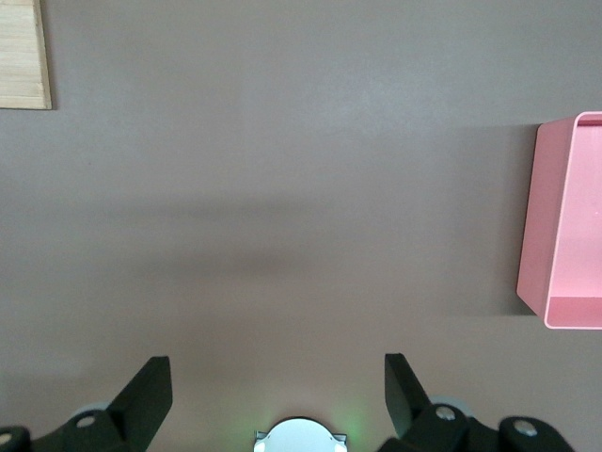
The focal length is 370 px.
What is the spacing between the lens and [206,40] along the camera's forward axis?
22.79 inches

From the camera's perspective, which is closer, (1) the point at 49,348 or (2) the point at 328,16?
(2) the point at 328,16

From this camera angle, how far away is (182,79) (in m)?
0.59

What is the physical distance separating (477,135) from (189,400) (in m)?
0.73

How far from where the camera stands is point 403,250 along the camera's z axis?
0.64 metres

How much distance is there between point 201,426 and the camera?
0.74 metres

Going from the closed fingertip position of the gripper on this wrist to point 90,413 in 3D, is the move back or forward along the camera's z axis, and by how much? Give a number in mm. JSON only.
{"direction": "back", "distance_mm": 56}

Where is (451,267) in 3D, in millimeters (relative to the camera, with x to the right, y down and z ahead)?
(264, 72, 645)

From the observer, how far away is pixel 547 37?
558 millimetres

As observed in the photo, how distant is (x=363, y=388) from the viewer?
2.312 feet

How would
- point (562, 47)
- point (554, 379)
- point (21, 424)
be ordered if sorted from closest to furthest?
point (562, 47) → point (554, 379) → point (21, 424)

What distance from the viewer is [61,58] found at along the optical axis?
594 mm

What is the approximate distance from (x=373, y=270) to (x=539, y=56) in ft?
1.42

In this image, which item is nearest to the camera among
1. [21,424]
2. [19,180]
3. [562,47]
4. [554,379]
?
[562,47]

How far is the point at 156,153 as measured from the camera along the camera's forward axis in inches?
24.49

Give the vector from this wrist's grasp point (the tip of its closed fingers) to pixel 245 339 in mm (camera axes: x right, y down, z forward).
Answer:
(-100, 153, 528)

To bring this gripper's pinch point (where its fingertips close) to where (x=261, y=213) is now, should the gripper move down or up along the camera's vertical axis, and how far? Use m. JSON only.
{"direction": "up", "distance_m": 0.085}

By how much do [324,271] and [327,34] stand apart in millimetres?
393

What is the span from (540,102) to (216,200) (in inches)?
21.89

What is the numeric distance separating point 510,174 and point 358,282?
31.5cm

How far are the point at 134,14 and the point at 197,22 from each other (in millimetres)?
102

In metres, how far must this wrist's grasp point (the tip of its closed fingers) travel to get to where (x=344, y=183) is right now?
0.48

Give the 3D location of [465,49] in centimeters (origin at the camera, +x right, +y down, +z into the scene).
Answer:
(25.4, -27.9, 56.6)

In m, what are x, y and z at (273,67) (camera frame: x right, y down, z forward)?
(-0.048, -0.258, 0.584)

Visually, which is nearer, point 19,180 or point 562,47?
point 562,47

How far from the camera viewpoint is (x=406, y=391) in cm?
11.9

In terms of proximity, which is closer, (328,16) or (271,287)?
(328,16)
